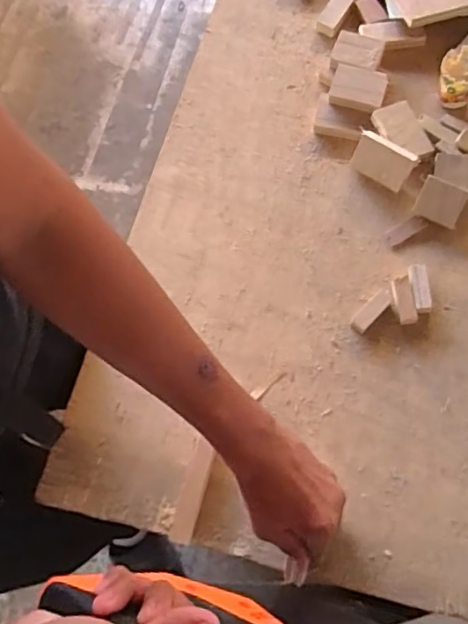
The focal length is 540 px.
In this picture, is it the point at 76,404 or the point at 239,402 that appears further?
the point at 76,404

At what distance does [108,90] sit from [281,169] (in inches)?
49.89

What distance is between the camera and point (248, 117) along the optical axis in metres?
0.69

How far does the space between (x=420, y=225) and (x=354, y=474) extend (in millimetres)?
284

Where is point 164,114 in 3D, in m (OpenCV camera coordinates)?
(-0.211, -0.611, 1.647)

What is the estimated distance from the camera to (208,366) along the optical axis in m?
0.45

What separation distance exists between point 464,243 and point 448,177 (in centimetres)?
8.1

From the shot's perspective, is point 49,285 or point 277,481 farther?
point 277,481

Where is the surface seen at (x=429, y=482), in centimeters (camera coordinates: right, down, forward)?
(19.9, 17.0, 55.3)

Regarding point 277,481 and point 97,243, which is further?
point 277,481

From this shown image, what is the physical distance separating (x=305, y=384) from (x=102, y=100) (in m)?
1.43

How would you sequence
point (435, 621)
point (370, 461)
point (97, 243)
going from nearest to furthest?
point (97, 243), point (370, 461), point (435, 621)

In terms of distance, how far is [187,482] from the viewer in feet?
1.95

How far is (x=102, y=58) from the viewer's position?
5.763 ft

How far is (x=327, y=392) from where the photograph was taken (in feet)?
1.94

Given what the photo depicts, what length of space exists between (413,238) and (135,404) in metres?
0.36

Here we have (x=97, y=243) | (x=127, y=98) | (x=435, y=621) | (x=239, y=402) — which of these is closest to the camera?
(x=97, y=243)

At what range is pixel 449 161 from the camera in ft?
1.96

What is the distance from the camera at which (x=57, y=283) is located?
369mm

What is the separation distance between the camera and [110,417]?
632 millimetres

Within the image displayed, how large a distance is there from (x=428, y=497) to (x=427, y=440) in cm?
5.3

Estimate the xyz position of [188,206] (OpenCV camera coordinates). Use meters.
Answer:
(-0.055, -0.132, 0.675)

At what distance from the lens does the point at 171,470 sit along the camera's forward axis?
0.60m
